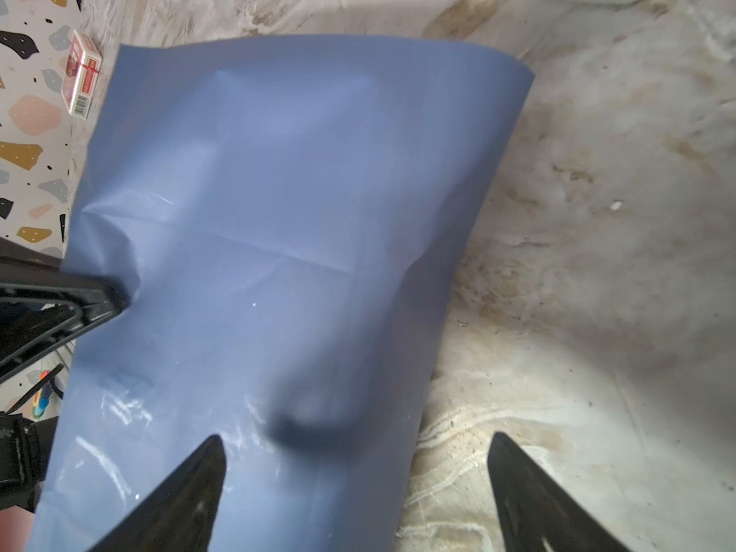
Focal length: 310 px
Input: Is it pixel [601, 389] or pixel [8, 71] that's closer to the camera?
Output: pixel [601, 389]
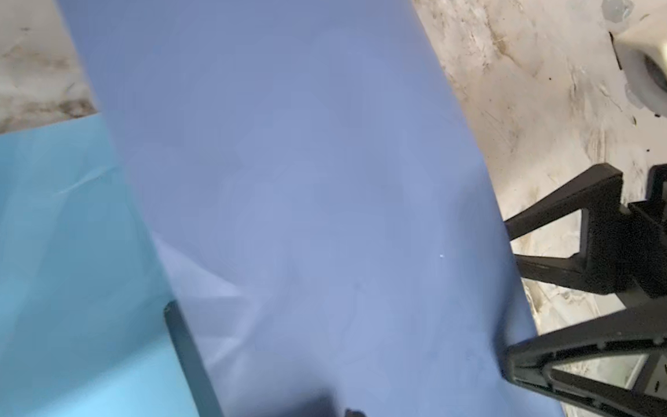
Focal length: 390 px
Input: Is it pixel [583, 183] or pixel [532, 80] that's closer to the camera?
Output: pixel [583, 183]
